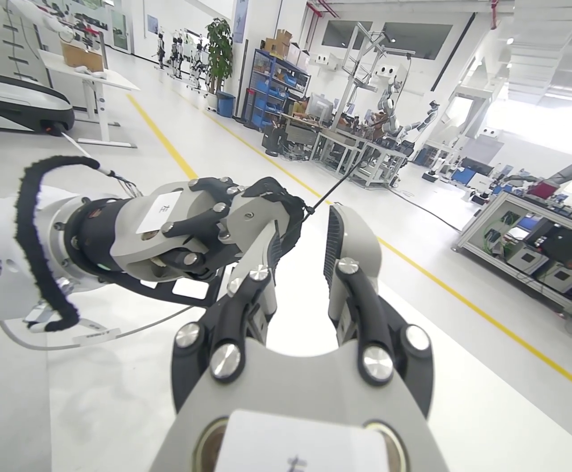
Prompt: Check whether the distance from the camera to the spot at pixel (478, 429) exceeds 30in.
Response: No

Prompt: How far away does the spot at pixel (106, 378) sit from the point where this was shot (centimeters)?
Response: Approximately 23.5cm

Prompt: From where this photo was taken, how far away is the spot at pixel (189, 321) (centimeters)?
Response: Approximately 31.9cm

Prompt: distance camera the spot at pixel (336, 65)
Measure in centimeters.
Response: Approximately 477.9cm

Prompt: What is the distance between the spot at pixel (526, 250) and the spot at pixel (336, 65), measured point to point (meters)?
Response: Approximately 5.101m

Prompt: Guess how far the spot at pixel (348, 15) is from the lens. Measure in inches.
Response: Approximately 228.3in

